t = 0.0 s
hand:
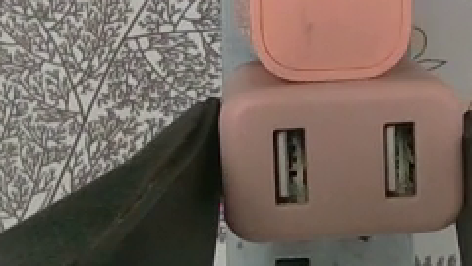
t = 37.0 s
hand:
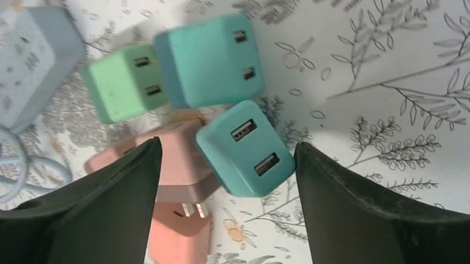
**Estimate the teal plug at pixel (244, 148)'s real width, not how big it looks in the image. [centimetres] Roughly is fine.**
3

